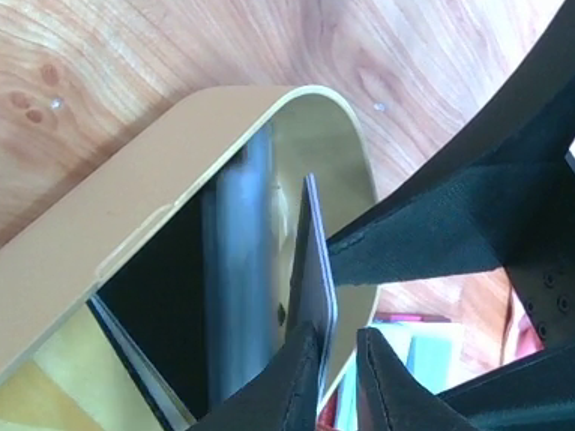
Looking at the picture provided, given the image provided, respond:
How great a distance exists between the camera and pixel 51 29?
170 mm

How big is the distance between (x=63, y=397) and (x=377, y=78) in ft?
0.687

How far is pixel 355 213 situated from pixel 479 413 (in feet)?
0.321

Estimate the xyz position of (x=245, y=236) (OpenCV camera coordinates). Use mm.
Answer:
(-12, 6, 187)

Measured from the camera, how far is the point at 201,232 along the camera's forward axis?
19.9cm

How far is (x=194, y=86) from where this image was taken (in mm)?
213

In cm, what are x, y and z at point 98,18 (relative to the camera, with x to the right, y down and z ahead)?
(-5.0, -5.2, 18.1)

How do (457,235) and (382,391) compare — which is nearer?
(382,391)

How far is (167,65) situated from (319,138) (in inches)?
2.08

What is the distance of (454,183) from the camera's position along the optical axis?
180 mm

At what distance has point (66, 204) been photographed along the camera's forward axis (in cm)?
16.3

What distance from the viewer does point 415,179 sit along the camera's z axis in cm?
18.7

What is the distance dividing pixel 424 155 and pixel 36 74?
0.798 feet

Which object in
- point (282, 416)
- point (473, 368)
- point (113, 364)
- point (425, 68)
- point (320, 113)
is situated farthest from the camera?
point (473, 368)

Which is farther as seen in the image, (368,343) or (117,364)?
(117,364)

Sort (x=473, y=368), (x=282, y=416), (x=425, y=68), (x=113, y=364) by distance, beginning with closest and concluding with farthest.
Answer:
(x=282, y=416), (x=113, y=364), (x=425, y=68), (x=473, y=368)

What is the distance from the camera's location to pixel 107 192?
0.161m

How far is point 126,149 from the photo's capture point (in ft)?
0.592

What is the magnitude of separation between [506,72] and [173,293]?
357 mm

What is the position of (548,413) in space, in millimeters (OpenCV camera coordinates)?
(60, 45, 141)

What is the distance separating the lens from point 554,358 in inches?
5.47

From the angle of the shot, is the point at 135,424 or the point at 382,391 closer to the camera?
the point at 382,391

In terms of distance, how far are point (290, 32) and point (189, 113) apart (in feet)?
0.268
